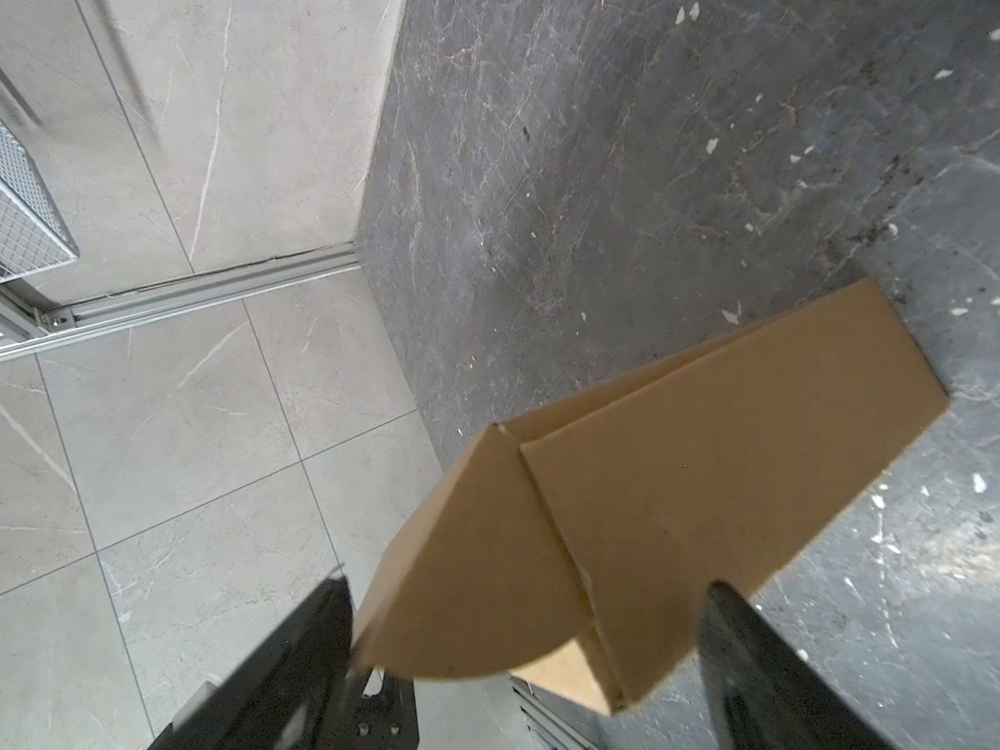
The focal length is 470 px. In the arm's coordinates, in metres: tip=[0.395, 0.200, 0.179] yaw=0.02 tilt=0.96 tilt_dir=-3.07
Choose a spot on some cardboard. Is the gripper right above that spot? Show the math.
Cardboard: pixel (704, 483)
Going straight down, the gripper lands at: (890, 348)
Offset right in the picture ≈ 0.004 m
Offset up in the picture ≈ 0.007 m (measured in the arm's xy plane; from this camera angle, the point appears below the landing spot)
Picture right, in the arm's axes = (cos(yaw), sin(yaw)) = (cos(0.02), sin(0.02)) = (1.000, 0.020)
Picture up, in the arm's axes = (-sin(yaw), cos(yaw)) = (-0.020, 1.000)
Move = offset right · picture right + offset up · picture up = 0.004 · (1.000, 0.020) + 0.007 · (-0.020, 1.000) = (0.004, 0.007) m
Goal = tip + move = (0.395, 0.200) + (0.004, 0.007) = (0.399, 0.207) m
Distance to move = √(0.004² + 0.007²) = 0.008 m
Lined up (within 0.02 m)? 0.008 < 0.02, so yes
